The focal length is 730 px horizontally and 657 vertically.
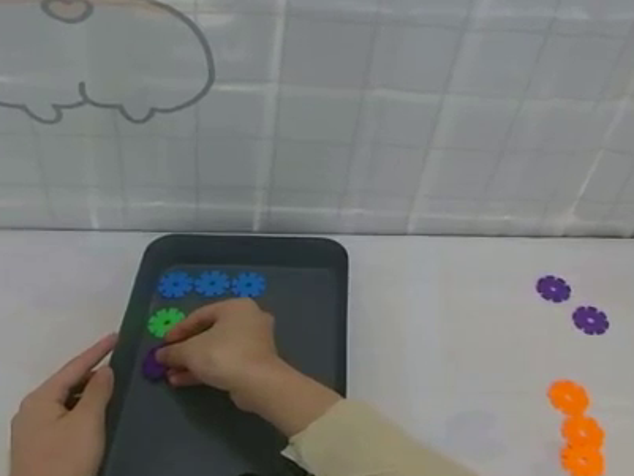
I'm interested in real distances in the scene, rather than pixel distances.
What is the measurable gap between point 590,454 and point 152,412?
1.128ft

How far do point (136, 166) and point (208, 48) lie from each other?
164 millimetres

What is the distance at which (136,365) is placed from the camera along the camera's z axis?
2.122ft

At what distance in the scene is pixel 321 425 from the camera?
0.489 meters

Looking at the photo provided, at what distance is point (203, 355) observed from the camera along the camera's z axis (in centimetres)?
55.6

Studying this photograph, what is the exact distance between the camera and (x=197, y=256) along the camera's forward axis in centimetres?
70.2

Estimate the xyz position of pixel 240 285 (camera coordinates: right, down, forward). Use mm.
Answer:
(-71, 47, 711)

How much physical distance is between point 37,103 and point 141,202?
0.493 feet

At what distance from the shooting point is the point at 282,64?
0.587m

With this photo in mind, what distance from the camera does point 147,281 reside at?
0.683 metres

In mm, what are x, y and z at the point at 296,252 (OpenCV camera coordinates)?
(-19, 13, 702)

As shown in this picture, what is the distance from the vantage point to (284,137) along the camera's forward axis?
65.3 centimetres

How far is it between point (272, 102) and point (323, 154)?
0.261ft

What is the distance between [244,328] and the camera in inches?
23.17

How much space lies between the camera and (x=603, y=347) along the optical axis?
0.663 meters

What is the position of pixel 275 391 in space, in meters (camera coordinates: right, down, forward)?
(-0.027, 0.113, 0.525)
